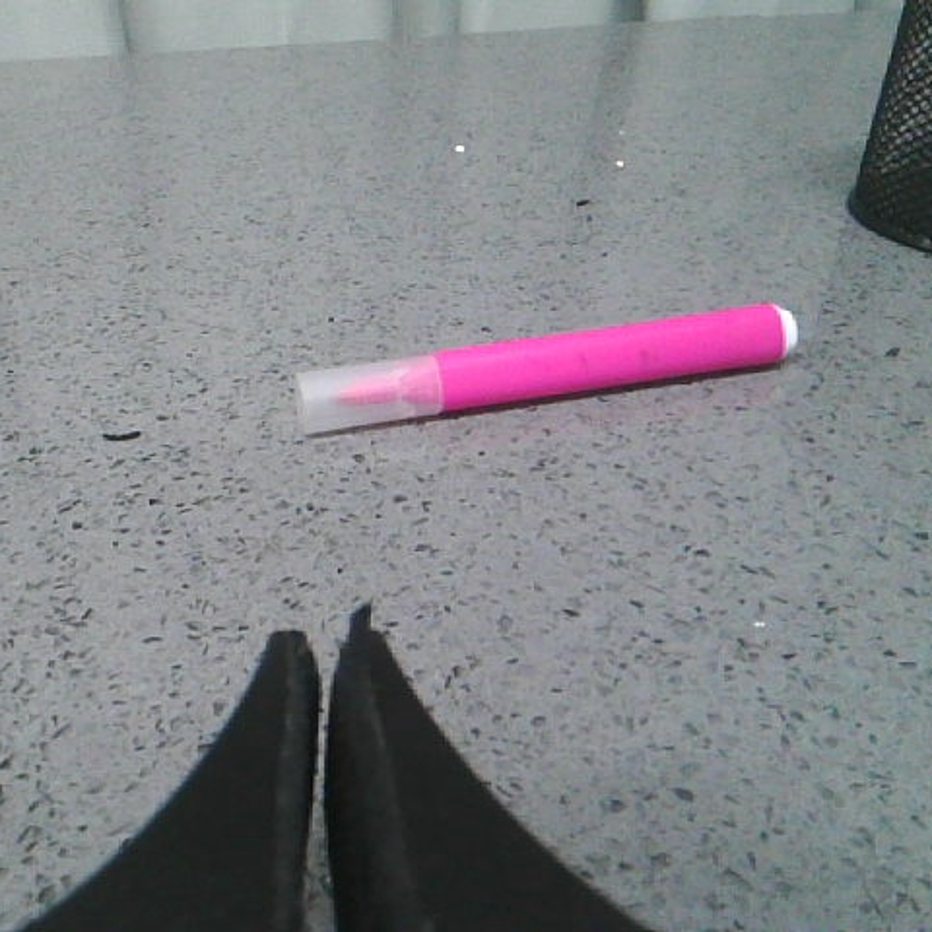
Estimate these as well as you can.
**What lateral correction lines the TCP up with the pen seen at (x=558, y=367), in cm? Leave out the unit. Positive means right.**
6.0

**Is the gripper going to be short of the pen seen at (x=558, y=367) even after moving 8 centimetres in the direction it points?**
Yes

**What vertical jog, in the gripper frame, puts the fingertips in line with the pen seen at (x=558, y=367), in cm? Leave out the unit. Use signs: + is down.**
-0.3

